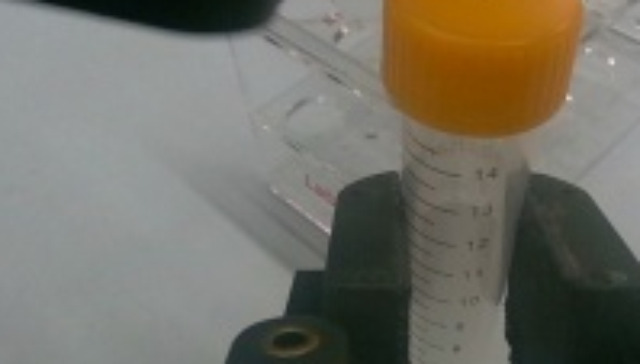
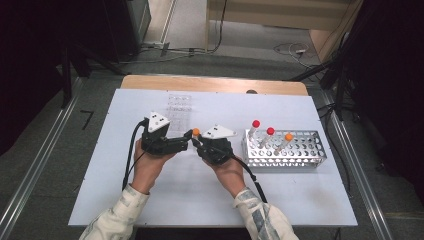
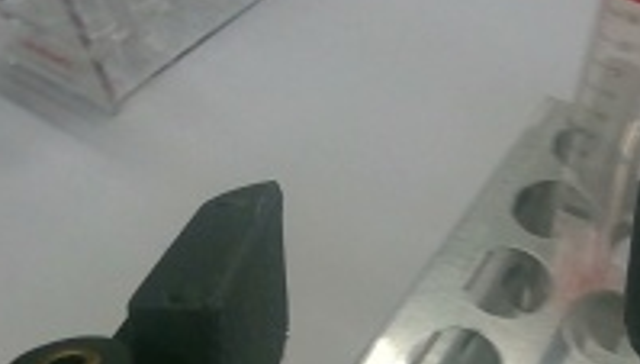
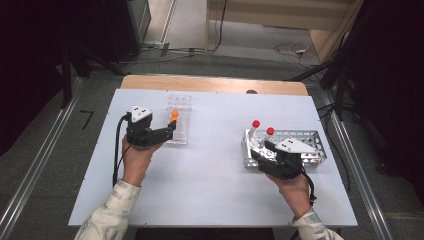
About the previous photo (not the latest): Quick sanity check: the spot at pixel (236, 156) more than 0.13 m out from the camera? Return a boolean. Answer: true
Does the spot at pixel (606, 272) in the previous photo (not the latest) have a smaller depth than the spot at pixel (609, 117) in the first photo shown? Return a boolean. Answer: true
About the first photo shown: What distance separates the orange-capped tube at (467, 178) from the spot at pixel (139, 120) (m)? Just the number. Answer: 0.218
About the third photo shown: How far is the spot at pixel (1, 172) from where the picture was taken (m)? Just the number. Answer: 0.302
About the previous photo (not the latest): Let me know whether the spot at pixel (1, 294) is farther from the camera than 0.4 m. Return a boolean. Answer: false
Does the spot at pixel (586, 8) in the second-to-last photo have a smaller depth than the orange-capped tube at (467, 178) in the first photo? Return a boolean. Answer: false
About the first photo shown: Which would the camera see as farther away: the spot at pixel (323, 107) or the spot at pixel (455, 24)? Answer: spot at pixel (323, 107)
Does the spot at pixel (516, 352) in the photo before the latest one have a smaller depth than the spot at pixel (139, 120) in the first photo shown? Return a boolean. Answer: true
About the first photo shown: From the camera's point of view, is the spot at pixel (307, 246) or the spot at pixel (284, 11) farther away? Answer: spot at pixel (307, 246)
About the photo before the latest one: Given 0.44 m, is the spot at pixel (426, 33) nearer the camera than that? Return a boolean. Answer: true
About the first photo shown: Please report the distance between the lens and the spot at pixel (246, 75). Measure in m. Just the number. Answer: 0.208
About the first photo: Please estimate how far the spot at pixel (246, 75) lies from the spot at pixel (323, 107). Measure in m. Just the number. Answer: 0.033
